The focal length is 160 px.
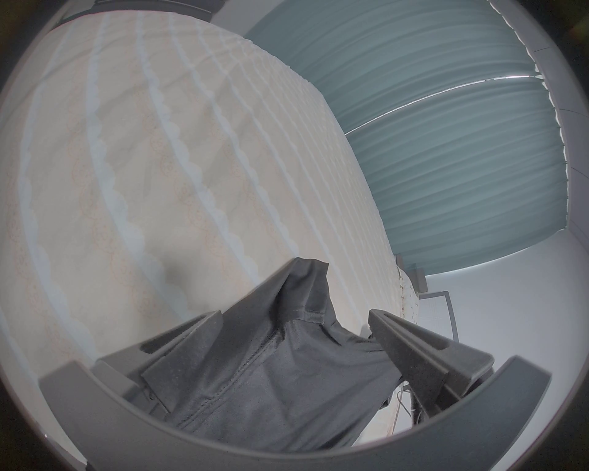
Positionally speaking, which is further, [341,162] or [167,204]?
[341,162]

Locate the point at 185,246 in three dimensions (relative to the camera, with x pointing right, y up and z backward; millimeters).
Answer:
(-91, -10, -117)

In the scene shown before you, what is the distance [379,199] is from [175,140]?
1562mm

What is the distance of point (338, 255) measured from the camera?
1.104ft

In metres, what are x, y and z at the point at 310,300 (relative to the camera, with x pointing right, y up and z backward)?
(0.024, -0.091, -0.212)

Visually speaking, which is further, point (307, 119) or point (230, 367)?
point (307, 119)

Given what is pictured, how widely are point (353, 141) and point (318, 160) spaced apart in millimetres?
1127

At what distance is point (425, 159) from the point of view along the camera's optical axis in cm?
100.1

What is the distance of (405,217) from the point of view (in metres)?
1.324

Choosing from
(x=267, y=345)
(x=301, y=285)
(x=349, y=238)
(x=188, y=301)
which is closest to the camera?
(x=188, y=301)

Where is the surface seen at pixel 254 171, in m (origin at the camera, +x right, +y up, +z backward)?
(-0.053, 0.086, -0.202)

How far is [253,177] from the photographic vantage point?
198 millimetres

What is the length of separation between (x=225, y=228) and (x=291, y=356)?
0.168 m

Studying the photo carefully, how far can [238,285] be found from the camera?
0.147 m

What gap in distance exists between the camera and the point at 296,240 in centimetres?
23.6

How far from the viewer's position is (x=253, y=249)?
172 mm

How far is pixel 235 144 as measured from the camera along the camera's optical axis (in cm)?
18.5

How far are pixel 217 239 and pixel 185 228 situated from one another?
0.031 m

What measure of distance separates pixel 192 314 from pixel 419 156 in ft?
5.282

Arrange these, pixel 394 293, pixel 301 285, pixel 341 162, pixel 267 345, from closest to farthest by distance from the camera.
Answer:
1. pixel 267 345
2. pixel 301 285
3. pixel 341 162
4. pixel 394 293

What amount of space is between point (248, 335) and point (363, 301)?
1.196 feet

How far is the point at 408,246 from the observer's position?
1447 millimetres

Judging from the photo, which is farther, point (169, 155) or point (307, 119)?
point (307, 119)
